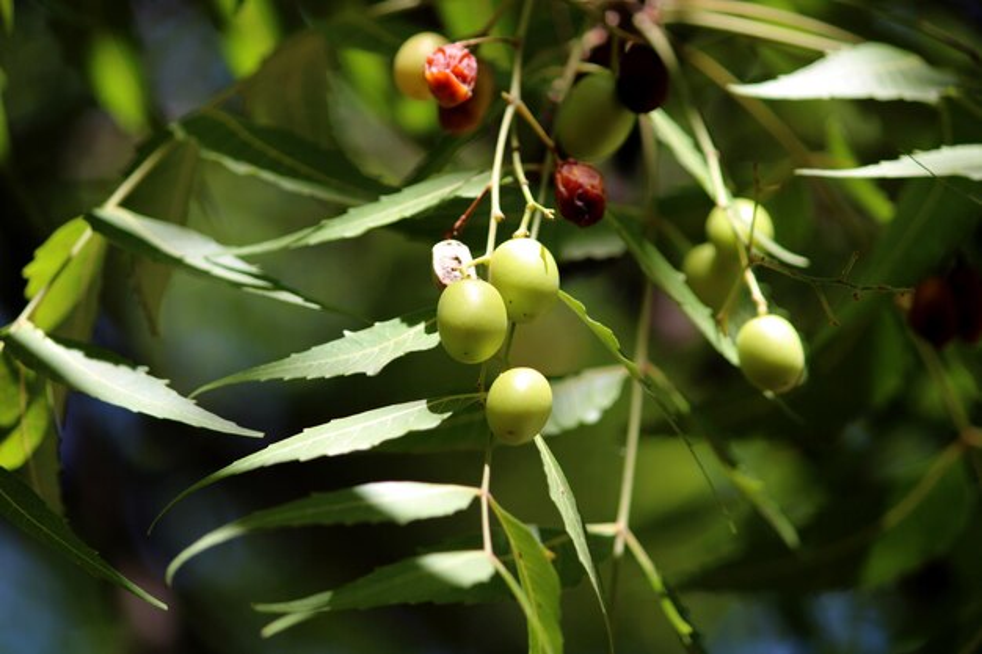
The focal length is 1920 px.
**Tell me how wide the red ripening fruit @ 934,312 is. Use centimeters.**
1.0 cm.

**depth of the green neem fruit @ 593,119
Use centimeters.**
36.3 cm.

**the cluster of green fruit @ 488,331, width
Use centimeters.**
1.9 cm.

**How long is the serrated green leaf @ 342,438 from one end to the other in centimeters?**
5.5 cm.

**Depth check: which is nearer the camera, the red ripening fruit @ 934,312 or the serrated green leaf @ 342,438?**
The serrated green leaf.

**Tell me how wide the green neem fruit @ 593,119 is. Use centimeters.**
1.4 cm.

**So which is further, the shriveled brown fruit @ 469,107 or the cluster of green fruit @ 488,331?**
The shriveled brown fruit.

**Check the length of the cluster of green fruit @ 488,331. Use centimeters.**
3.2 cm.

